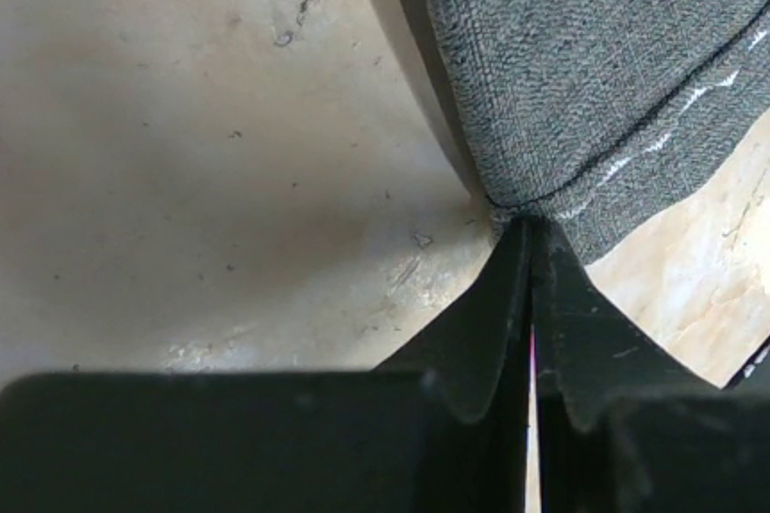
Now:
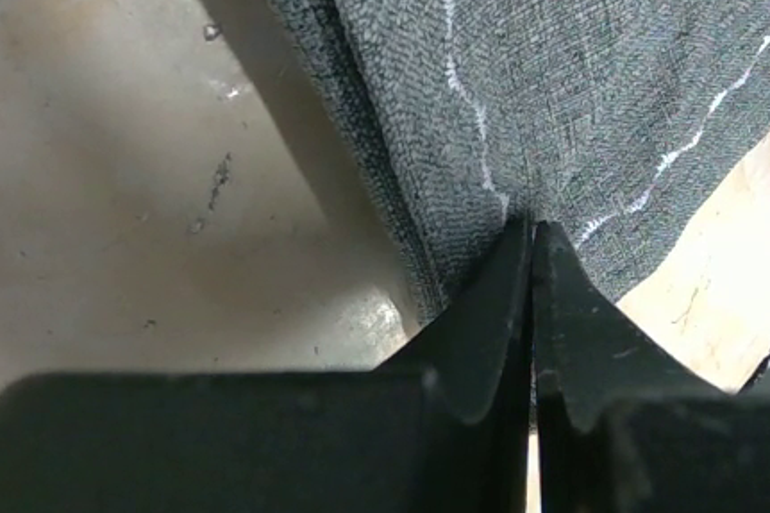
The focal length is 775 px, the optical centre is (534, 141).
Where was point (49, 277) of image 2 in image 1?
[145, 67]
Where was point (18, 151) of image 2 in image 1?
out of view
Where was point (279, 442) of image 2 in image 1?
on the gripper
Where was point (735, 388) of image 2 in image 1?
out of view
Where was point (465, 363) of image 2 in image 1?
on the gripper
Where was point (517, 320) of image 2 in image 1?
on the gripper
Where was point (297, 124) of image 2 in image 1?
out of view
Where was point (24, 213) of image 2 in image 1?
out of view
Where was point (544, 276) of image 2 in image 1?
on the gripper
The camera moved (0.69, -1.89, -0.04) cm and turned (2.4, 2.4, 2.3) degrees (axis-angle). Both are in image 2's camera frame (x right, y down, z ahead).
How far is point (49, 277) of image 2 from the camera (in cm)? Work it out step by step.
In image 1: (145, 67)
Lens distortion: small
With the camera's turn undone = (145, 67) rotated by (-2.4, -2.4, -2.3) degrees = (103, 115)
Shift in y = 115 - 277 = -162 px
Pixels from centre = 115 - 141 = -26 px
Depth = (focal length × move down - pixels from centre × move ahead) / shift = (775 × (-1.89) - (-26) × (-0.04)) / (-162) = (-1464.75 - 1.04) / (-162) = -1465.79 / (-162) = 9.0 cm
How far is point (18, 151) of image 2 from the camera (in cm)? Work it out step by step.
In image 1: out of view, so can't triangulate
Depth ≈ 8.2 cm
